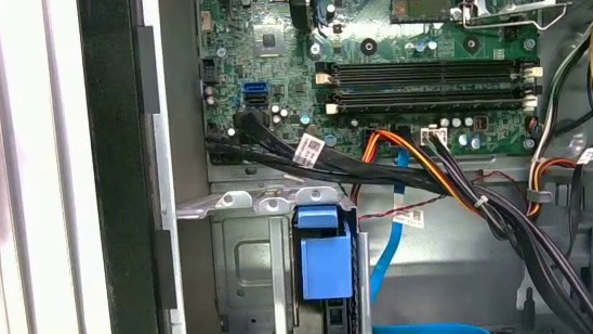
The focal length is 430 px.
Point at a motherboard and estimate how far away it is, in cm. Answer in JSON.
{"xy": [344, 42], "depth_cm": 31.0}
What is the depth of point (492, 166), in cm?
33.2
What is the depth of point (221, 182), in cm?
32.9
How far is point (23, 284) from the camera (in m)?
0.34
